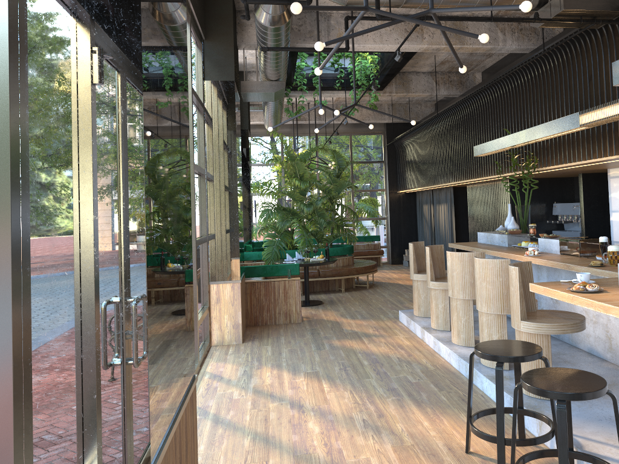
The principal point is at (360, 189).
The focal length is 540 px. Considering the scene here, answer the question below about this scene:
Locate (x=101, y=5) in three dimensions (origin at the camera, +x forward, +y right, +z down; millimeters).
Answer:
(1791, -865, -614)

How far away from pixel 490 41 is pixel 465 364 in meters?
5.05

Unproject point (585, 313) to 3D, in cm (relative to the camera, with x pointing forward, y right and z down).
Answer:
(518, 217, 120)

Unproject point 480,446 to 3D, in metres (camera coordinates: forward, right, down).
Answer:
(3.55, 0.80, 1.71)

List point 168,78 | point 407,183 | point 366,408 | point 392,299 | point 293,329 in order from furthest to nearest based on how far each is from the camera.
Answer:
point 407,183
point 392,299
point 293,329
point 366,408
point 168,78

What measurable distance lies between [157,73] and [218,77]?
192 inches

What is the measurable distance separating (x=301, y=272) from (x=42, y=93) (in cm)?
860

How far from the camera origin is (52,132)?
5.74 feet

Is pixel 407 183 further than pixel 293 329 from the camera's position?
Yes

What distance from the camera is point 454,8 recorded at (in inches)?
129

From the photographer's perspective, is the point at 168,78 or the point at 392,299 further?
the point at 392,299

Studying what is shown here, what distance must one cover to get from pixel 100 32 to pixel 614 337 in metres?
4.67

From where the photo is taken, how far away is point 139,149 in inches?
70.5

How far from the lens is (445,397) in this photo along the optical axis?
4496mm

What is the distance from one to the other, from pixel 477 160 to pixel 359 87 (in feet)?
9.61

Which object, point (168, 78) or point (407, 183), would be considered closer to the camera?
point (168, 78)

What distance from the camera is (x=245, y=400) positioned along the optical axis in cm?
459

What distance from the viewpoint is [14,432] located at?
164cm

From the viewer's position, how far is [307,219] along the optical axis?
1139 cm

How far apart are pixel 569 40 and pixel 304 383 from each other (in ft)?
15.6

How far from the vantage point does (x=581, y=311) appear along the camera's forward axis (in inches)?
206

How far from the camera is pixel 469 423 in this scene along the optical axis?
3.45 m

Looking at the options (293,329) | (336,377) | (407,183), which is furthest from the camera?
(407,183)
